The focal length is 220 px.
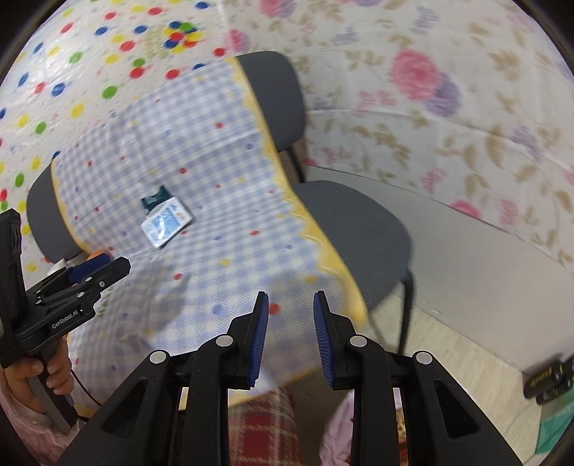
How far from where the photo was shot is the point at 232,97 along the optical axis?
16.00 inches

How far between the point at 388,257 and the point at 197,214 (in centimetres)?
43.0

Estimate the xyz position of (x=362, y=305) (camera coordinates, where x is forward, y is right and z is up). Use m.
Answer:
(0.236, 0.084, -0.069)

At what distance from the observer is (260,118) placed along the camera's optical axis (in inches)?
17.21

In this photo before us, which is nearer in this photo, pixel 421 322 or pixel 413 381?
pixel 413 381

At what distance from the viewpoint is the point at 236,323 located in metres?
0.092

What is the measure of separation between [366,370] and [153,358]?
7.5cm

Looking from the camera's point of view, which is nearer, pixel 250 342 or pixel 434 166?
pixel 250 342

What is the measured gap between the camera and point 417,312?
2.139 feet

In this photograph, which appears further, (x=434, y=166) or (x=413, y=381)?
(x=434, y=166)

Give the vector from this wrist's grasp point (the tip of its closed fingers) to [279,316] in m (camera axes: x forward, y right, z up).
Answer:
(0.110, -0.013, -0.044)

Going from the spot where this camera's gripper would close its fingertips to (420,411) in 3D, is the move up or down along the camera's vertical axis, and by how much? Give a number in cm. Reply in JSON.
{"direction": "down", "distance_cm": 1.6}

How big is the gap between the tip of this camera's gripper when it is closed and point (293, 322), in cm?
11.5

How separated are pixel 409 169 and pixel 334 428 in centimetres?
54.6

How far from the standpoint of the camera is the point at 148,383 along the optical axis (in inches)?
1.97

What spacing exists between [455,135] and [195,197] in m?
0.583

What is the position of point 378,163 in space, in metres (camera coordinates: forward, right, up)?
(0.500, 0.225, 0.203)

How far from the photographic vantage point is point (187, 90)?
0.379m

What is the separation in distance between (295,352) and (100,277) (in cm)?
21.2

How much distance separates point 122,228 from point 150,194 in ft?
0.386

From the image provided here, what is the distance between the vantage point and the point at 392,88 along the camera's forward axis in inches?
13.43

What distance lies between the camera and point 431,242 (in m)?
0.493

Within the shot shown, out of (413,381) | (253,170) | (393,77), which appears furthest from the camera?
(253,170)

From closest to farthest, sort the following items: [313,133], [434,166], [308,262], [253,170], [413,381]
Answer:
[413,381] → [308,262] → [434,166] → [253,170] → [313,133]

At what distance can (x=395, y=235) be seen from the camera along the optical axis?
0.291m

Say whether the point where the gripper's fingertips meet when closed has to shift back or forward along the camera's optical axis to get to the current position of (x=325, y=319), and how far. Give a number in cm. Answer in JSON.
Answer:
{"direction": "back", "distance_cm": 3.2}

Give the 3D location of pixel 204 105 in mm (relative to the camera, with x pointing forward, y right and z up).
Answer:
(400, -192, 313)
